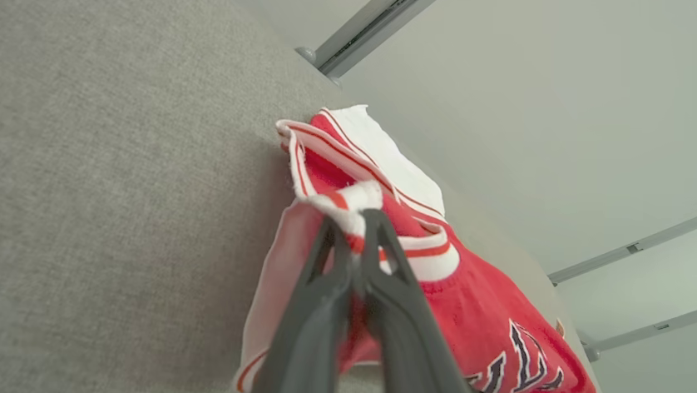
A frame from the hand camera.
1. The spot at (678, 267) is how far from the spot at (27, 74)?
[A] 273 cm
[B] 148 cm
B
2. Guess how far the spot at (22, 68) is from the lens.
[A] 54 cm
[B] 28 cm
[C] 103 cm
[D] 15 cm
D
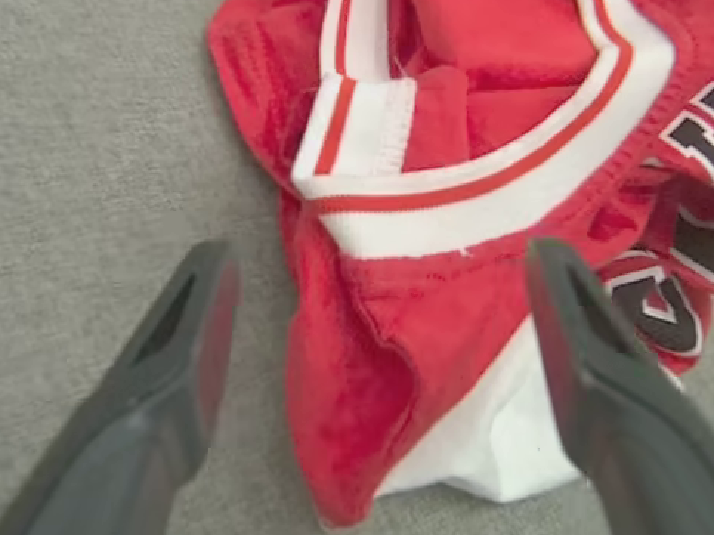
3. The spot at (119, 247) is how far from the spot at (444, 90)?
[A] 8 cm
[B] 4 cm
A
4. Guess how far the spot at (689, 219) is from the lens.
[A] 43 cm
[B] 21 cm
B
